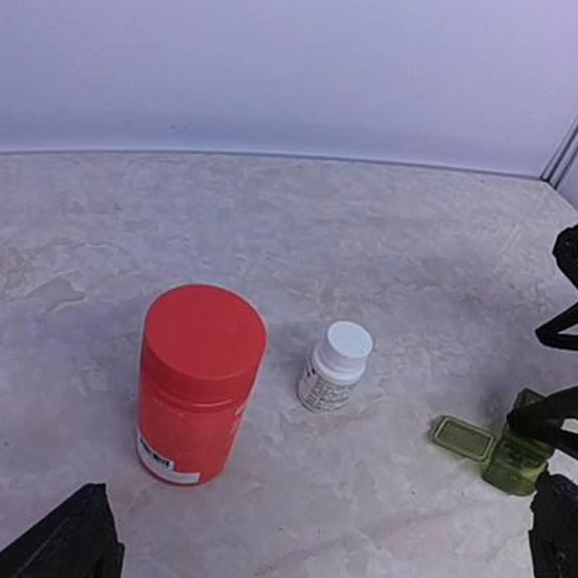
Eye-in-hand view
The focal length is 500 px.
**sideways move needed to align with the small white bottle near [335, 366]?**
0.4 in right

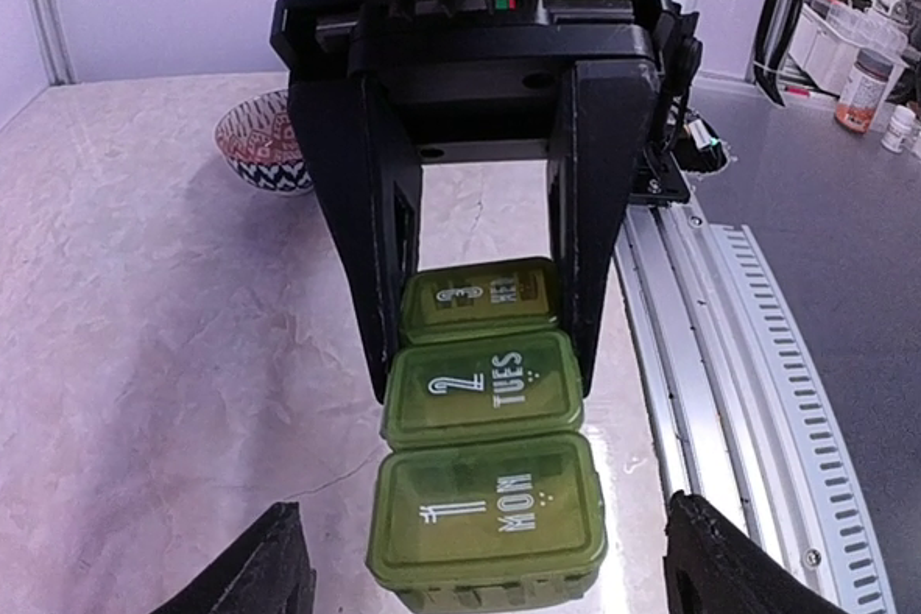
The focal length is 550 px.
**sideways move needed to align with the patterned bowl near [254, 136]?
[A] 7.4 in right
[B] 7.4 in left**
[B] 7.4 in left

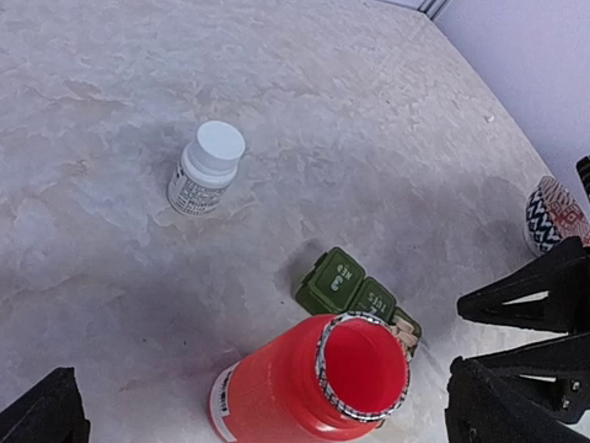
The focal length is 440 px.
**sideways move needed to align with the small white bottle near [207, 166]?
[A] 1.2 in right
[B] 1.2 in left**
[B] 1.2 in left

